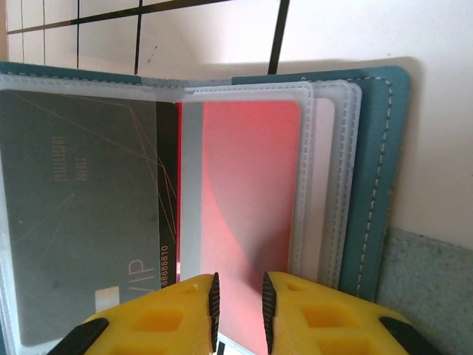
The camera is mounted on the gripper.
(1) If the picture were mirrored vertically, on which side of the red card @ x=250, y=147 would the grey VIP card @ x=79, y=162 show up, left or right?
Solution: left
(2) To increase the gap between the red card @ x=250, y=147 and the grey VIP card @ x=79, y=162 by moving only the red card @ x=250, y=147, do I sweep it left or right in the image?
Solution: right
